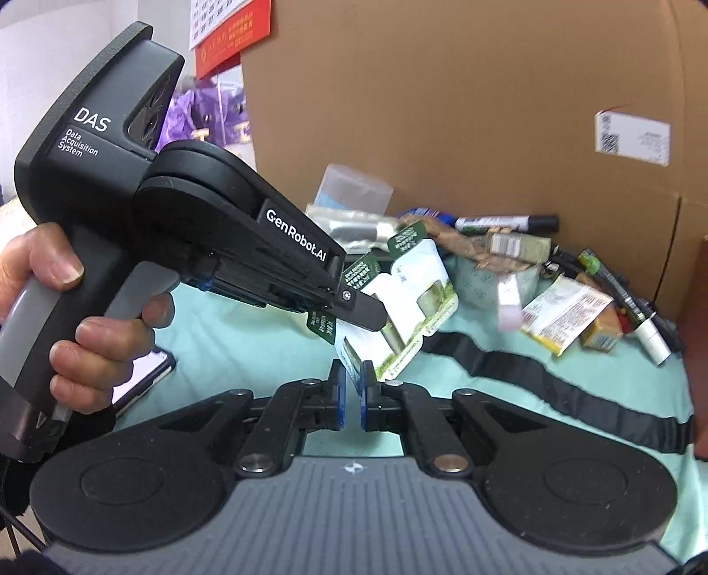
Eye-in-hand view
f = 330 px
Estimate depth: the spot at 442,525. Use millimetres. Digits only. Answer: 41
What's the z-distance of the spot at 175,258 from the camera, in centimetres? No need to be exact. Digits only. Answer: 11
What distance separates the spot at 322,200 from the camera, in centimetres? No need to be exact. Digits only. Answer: 39
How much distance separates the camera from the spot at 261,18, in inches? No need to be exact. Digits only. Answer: 15
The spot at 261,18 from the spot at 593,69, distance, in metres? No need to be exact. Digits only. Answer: 0.49
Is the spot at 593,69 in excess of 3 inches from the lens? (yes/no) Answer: Yes
